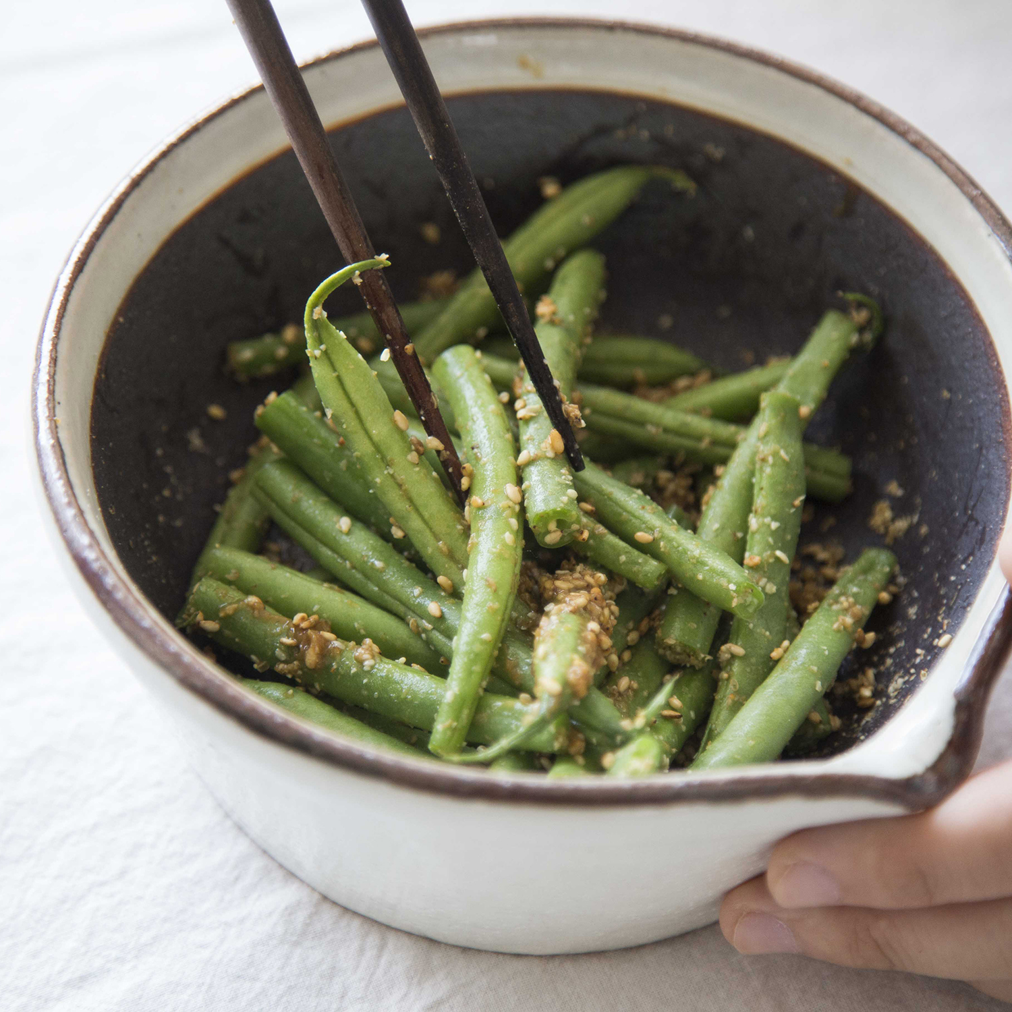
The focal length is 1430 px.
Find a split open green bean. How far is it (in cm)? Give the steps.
Pixel: (766, 560)
Endpoints: (708, 745), (791, 399)
Apparent span = √((791 - 708)² + (745 - 399)²) = 356 px
Actual span ≈ 5.7 cm
Distance from the camera = focal length × actual span / apparent span = 1430 × 5.7 / 356 = 22.9 cm
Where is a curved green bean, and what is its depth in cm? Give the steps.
Pixel: (484, 542)
Endpoints: (459, 749), (471, 348)
Apparent span = √((471 - 459)² + (749 - 348)²) = 401 px
Actual span ≈ 6.0 cm
Distance from the camera = focal length × actual span / apparent span = 1430 × 6.0 / 401 = 21.4 cm
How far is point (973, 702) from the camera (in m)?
0.184
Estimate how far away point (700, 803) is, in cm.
17.0
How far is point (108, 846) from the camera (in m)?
0.232
